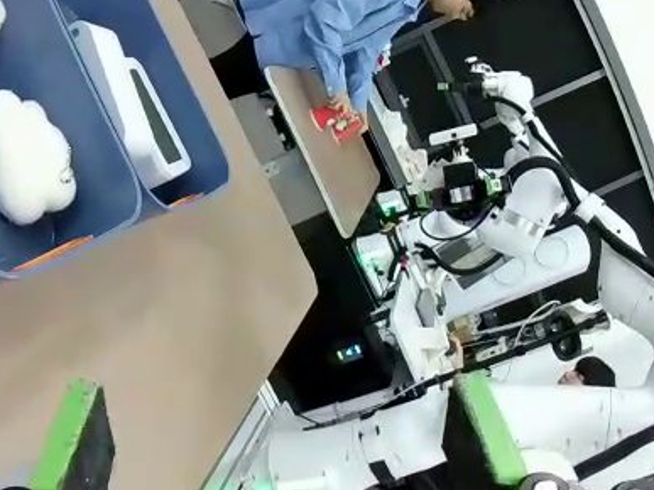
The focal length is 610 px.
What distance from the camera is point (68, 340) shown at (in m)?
0.440

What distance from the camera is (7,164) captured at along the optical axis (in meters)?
0.382

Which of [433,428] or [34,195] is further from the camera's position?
[433,428]

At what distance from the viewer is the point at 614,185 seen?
444.7 centimetres

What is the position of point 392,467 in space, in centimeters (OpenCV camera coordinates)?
(10.2, 33.2, 87.4)

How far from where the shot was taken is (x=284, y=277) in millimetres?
938

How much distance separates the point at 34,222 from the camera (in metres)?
0.446

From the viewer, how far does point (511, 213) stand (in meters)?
0.936

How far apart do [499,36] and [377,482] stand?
13.782ft

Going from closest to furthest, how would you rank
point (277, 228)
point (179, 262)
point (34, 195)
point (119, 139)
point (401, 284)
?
point (34, 195), point (119, 139), point (179, 262), point (277, 228), point (401, 284)

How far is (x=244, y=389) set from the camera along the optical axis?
0.674m

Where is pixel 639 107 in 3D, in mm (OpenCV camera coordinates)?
(2318, -991, 4050)

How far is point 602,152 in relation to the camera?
440.8 cm

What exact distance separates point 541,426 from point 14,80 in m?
0.742

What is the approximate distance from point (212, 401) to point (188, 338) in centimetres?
6.8

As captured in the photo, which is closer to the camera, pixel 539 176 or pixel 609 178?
pixel 539 176

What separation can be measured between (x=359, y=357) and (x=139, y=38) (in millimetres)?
2424

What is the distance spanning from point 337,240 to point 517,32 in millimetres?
3134

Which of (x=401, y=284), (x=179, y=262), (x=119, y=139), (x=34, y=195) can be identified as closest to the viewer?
(x=34, y=195)

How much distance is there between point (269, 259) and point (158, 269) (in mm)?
314

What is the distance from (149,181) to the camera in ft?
1.885

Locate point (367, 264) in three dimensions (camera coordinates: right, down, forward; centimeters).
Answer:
(13.6, 6.5, 204.3)
